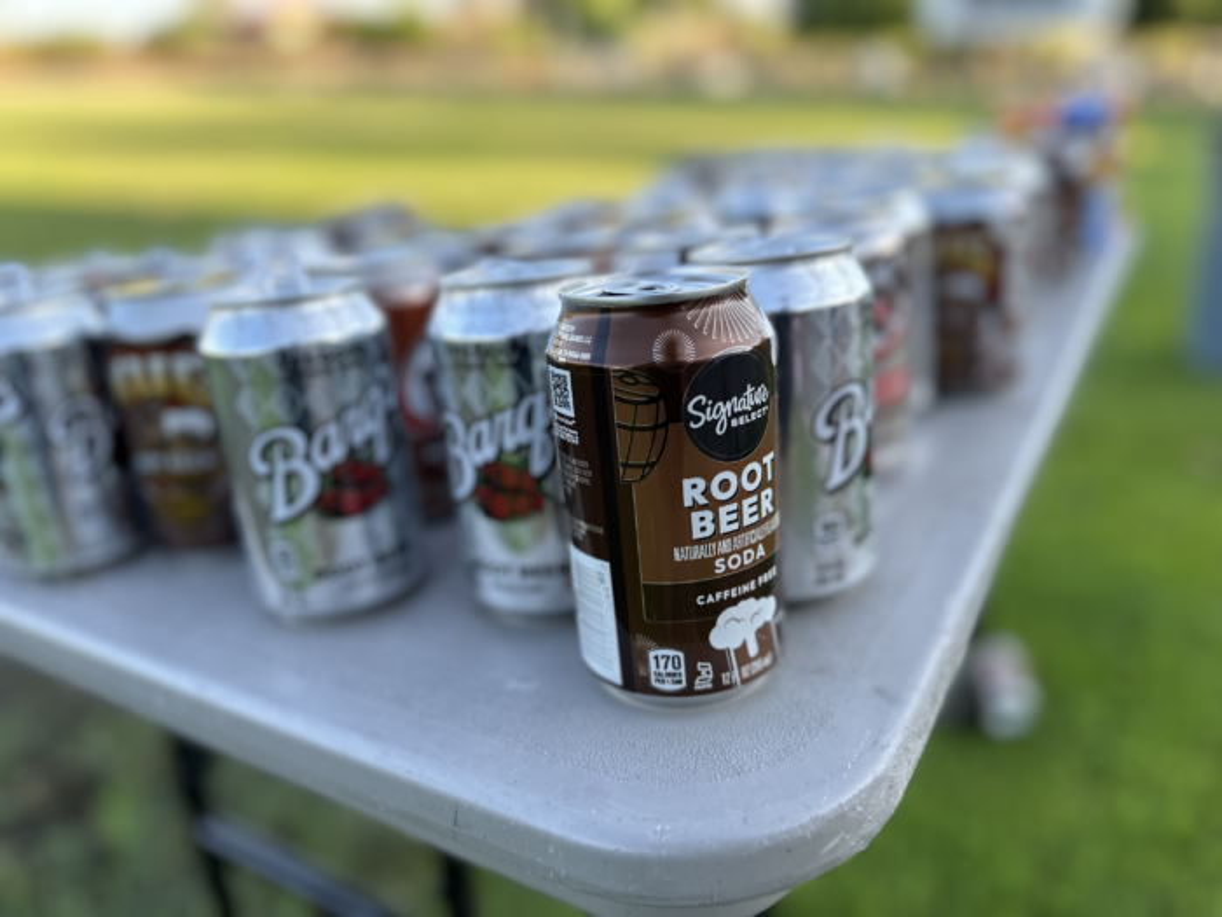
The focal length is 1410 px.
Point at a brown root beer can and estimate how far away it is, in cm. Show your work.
Location: (671, 479)
Edge pixels: (657, 276), (685, 703)
Size in the image = √((685 − 657)² + (703 − 276)²) = 428 px
Real size ≈ 12.2 cm
Distance = focal length × real size / size in the image = 1410 × 12.2 / 428 = 40.2 cm
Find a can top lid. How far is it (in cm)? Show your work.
Location: (652, 289)
Edge pixels: (561, 296), (746, 280)
Size in the image = √((746 − 561)² + (296 − 280)²) = 186 px
Real size ≈ 5.3 cm
Distance = focal length × real size / size in the image = 1410 × 5.3 / 186 = 40.2 cm
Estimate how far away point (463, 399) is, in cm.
47.0
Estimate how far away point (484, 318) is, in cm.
46.1
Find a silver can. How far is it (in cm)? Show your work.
Location: (819, 404)
Edge pixels: (802, 233), (833, 592)
Size in the image = √((833 − 802)² + (592 − 233)²) = 360 px
Real size ≈ 11.9 cm
Distance = focal length × real size / size in the image = 1410 × 11.9 / 360 = 46.6 cm
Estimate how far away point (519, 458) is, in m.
0.469
